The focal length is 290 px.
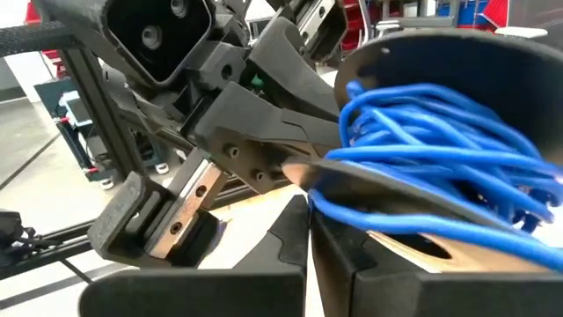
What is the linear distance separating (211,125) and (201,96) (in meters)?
0.018

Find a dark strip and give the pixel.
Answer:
[369,174]

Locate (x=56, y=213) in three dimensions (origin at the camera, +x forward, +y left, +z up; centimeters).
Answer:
(210.2, 168.9, -39.7)

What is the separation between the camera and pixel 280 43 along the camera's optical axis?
0.400ft

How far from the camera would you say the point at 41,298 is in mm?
1440

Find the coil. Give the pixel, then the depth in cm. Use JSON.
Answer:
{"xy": [440, 151], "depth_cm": 6.0}

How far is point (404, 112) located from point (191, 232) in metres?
0.117

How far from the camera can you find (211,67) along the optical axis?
0.118 metres

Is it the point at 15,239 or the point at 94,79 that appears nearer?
the point at 94,79

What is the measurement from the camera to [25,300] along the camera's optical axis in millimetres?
1446

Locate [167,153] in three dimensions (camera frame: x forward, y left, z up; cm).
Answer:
(241.3, 98.0, 5.6)

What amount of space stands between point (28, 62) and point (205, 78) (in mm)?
5752

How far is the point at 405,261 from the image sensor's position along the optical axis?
0.202 feet

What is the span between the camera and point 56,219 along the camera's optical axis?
6.672 feet

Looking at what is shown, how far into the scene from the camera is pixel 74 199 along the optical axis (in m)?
2.238

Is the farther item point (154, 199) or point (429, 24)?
point (429, 24)

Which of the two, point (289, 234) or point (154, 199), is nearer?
point (289, 234)

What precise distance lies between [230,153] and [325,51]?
0.102m

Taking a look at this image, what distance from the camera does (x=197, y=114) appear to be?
12.3 cm
